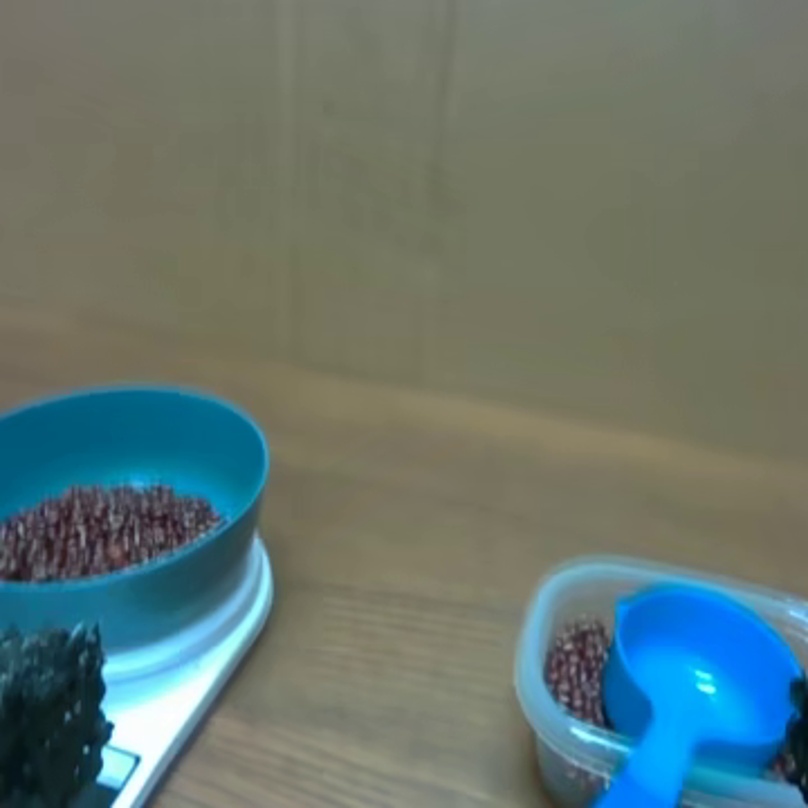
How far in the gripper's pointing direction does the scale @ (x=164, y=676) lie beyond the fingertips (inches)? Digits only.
7.6
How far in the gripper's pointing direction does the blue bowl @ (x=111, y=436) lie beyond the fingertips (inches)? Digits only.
12.5
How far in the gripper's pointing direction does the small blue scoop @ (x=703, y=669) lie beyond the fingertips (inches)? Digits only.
8.1
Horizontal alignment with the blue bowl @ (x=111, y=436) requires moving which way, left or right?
left
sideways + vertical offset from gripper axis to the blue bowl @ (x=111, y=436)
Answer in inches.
8.5 left, 5.2 down
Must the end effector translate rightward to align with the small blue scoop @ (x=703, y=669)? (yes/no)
yes
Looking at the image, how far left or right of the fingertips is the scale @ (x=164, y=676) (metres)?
0.145 left
